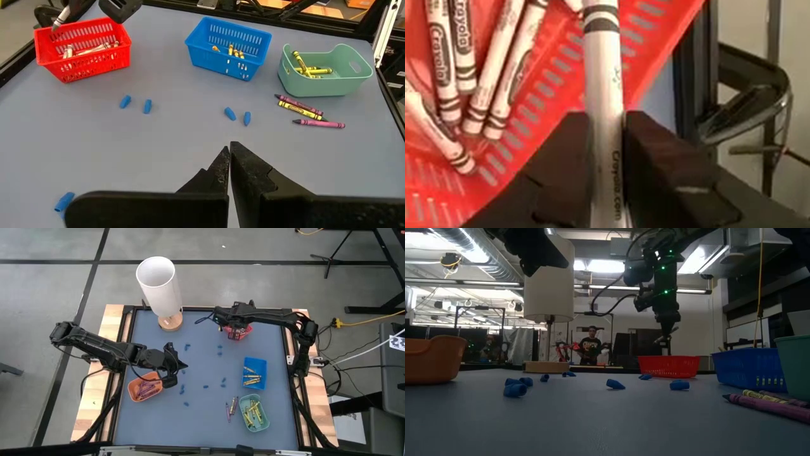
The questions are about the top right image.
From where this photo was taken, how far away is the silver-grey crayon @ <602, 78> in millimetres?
102
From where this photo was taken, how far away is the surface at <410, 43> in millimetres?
187
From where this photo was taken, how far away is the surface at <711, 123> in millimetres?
304
